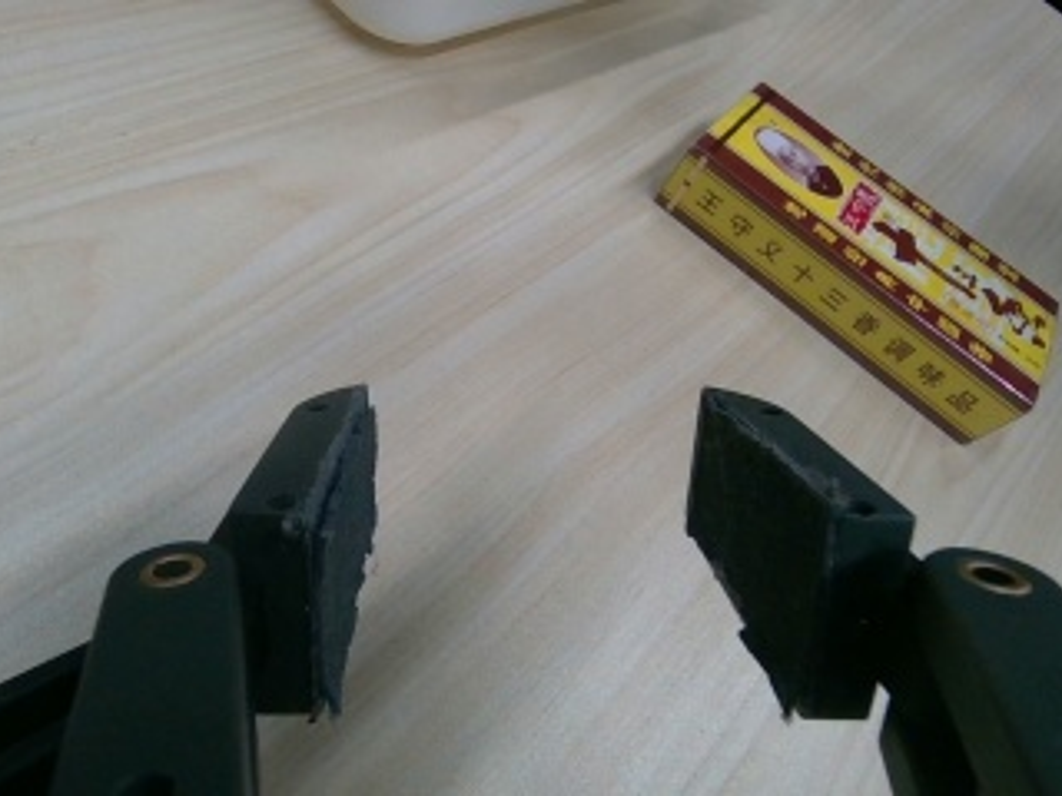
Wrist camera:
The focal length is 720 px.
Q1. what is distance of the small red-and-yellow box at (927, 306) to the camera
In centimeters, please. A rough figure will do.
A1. 20

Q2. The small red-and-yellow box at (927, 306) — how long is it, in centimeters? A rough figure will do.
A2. 12

